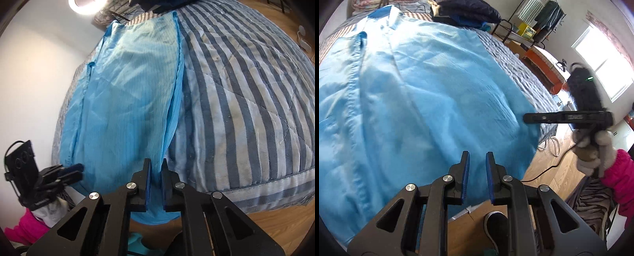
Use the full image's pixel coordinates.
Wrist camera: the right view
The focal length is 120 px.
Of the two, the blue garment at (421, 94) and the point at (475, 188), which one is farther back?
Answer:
the blue garment at (421, 94)
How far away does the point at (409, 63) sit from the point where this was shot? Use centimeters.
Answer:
19 centimeters
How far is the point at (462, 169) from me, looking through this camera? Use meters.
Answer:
0.09 meters
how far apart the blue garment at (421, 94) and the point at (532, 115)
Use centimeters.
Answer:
20 centimeters
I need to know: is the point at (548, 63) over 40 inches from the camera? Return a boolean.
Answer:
true
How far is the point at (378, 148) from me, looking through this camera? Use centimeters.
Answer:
11 centimeters
